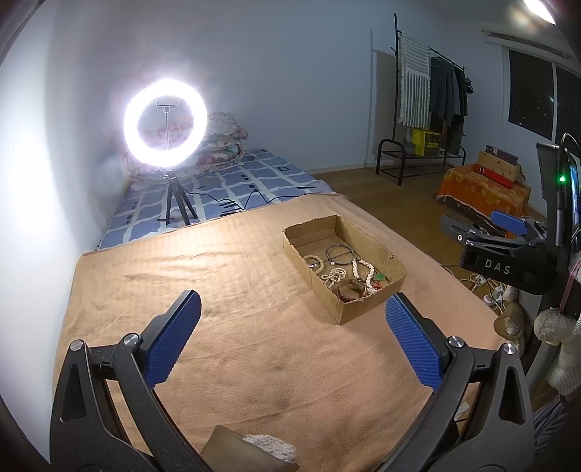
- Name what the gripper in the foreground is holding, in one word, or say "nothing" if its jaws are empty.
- nothing
- need distance the tan cloth near (225, 291) to the blue checked bed near (232, 182)
Reply in plain English.
- Straight-line distance, the tan cloth near (225, 291) to the blue checked bed near (232, 182): 0.72 m.
- Along the viewing direction, how far away is point (377, 89)? Reply in plain English.
- The picture puts point (377, 89) at a depth of 1.87 m.
- The open cardboard box near (365, 306) and the tan cloth near (225, 291): which is further from the camera? Reply in plain English.
- Between the open cardboard box near (365, 306) and the tan cloth near (225, 291), the one lying at greater depth is the tan cloth.
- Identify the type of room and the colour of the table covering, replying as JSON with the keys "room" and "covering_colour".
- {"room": "bedroom", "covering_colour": "tan"}
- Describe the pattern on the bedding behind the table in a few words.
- blue and white checks
